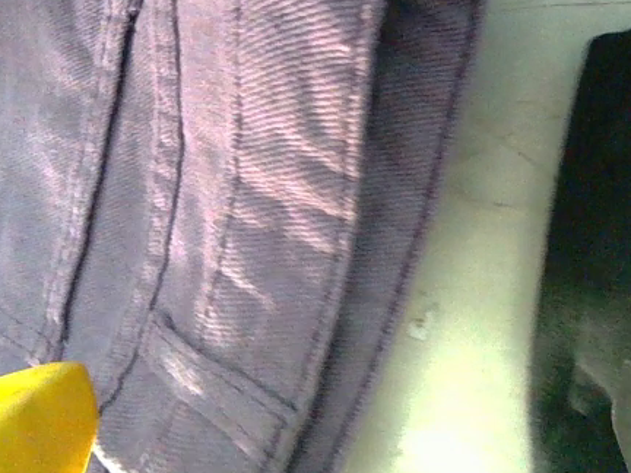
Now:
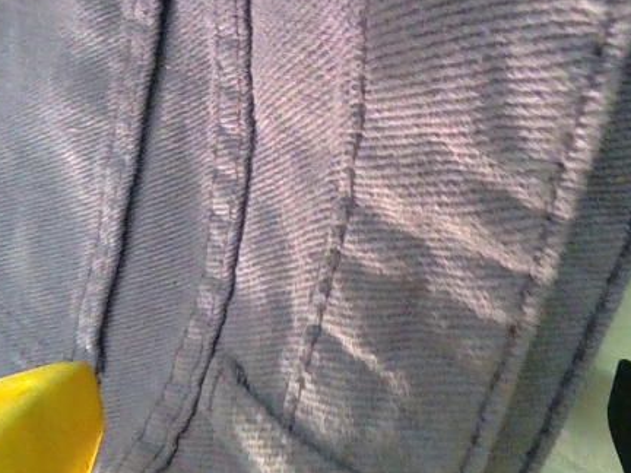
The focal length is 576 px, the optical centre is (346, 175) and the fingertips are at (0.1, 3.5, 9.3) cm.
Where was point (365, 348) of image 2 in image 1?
[247, 280]
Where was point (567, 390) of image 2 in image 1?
[393, 316]
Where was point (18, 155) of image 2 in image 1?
[7, 173]
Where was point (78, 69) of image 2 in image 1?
[58, 104]
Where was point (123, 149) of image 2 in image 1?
[90, 163]
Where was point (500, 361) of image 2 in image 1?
[329, 279]
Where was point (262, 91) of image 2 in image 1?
[186, 112]
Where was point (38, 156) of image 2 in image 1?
[24, 173]
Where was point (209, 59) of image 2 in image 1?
[154, 93]
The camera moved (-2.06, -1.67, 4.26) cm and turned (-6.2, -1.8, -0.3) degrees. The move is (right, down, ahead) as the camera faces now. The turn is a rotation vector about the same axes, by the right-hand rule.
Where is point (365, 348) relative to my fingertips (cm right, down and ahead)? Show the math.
Same point in image 1: (247, 280)
Lens distortion: small
With the camera's turn undone = (247, 280) rotated by (6.2, 1.8, 0.3) degrees = (266, 216)
Shift in y = 216 - 348 = -132 px
Pixels from centre = 216 - 175 = 41 px
Depth = (focal length * move down - pixels from centre * move ahead) / shift = (576 * (-1.67) - 41 * 4.26) / (-132) = (-961.92 - 174.66) / (-132) = -1136.58 / (-132) = 8.6 cm
Right of the camera = (x - centre x) * depth / focal length = (365 - 346) * 8.6 / 576 = 0.3 cm
Down from the camera = (y - centre y) * depth / focal length = (348 - 175) * 8.6 / 576 = 2.6 cm
Offset = (right, down, depth) - fingertips = (0.3, 2.6, 8.6) - (0.1, 3.5, 9.3) = (0.2, -0.9, -0.7) cm
Is that point where the fingertips would close? maybe
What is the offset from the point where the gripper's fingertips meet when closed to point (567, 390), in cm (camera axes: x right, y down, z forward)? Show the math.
Same point in image 1: (393, 316)
Lens distortion: small
With the camera's turn undone = (393, 316) rotated by (6.2, 1.8, 0.3) degrees = (410, 252)
Shift in x = 410 - 567 = -157 px
Pixels from centre = 410 - 346 = 64 px
Depth = (focal length * move right - pixels from centre * move ahead) / shift = (576 * (-2.06) - 64 * 4.26) / (-157) = (-1186.56 - 272.64) / (-157) = -1459.2 / (-157) = 9.3 cm
Right of the camera = (x - centre x) * depth / focal length = (567 - 346) * 9.3 / 576 = 3.6 cm
Down from the camera = (y - centre y) * depth / focal length = (390 - 175) * 9.3 / 576 = 3.5 cm
Offset = (right, down, depth) - fingertips = (3.6, 3.5, 9.3) - (0.1, 3.5, 9.3) = (3.5, 0.0, 0.0) cm
Is that point where the fingertips would close? maybe
